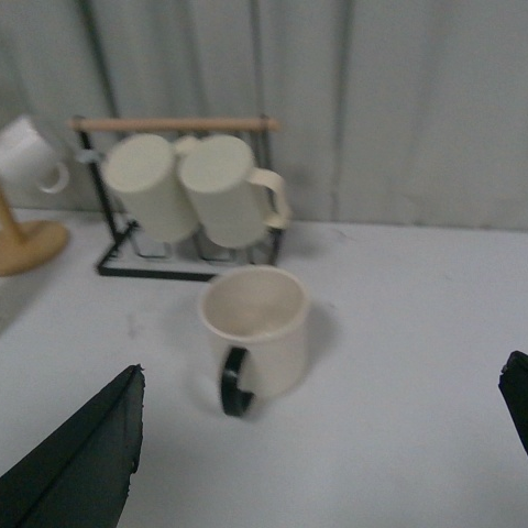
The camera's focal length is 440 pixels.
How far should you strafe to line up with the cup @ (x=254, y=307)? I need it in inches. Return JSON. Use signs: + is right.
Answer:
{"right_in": -0.9}
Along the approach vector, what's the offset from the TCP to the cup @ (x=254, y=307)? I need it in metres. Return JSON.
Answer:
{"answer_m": 0.287}
